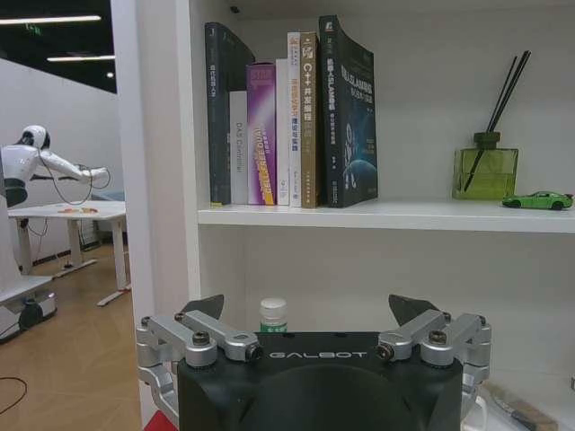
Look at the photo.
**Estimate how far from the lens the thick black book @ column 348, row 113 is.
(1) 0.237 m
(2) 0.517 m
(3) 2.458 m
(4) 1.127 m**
2

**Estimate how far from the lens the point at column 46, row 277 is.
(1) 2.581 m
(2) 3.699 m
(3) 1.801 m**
1

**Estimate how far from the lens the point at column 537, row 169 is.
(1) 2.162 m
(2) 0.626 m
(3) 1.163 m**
2

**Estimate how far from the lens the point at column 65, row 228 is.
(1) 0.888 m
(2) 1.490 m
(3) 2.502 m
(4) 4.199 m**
4

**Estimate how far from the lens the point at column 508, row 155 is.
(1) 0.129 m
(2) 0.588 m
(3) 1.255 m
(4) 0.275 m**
2

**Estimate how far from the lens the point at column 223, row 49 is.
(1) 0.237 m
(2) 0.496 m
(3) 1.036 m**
2

